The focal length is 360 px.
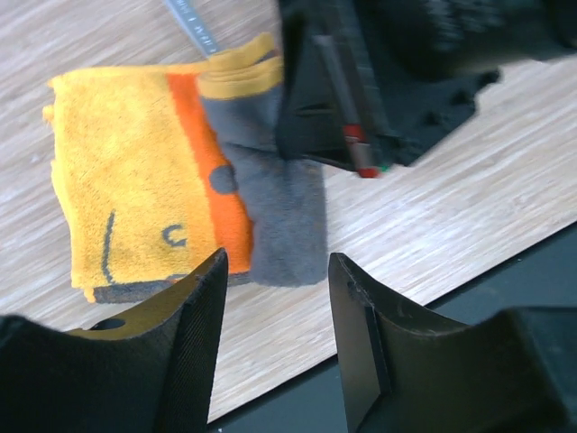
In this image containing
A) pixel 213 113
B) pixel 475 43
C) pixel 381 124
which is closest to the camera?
pixel 475 43

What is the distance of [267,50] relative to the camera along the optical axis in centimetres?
18.5

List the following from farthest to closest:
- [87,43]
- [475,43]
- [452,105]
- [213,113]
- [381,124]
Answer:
1. [87,43]
2. [213,113]
3. [452,105]
4. [381,124]
5. [475,43]

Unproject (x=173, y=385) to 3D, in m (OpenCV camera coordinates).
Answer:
(-0.024, 0.035, 0.073)

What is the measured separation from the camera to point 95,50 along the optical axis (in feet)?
0.705

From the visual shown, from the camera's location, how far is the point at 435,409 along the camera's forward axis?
5.7cm

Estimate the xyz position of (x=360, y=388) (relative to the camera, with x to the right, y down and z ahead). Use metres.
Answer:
(0.019, 0.046, 0.095)

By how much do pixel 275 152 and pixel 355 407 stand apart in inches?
5.25

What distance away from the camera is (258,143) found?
191mm

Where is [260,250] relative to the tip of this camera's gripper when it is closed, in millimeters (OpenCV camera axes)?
(-14, 0, 56)

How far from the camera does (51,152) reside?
0.218 metres

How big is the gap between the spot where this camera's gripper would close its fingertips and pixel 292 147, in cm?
6.5

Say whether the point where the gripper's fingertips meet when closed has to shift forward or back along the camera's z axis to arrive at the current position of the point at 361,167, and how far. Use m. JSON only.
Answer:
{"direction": "back", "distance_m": 0.026}

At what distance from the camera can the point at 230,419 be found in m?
0.235

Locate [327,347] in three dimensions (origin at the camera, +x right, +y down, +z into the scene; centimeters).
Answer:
(2.6, 8.6, 23.5)

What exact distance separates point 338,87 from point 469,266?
17.7cm

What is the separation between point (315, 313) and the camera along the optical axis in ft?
0.765

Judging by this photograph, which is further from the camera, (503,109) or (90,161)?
(503,109)

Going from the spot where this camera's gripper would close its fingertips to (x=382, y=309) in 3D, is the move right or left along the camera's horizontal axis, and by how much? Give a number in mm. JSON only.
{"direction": "right", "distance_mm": 26}

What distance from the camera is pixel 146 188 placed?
0.211m

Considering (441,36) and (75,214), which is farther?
(75,214)

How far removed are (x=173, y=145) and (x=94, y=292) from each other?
0.329ft

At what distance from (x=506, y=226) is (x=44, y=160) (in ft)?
0.986

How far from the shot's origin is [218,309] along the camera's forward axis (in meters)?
0.126

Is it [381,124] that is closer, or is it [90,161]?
[381,124]

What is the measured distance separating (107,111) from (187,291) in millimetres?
159

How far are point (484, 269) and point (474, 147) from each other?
0.267ft
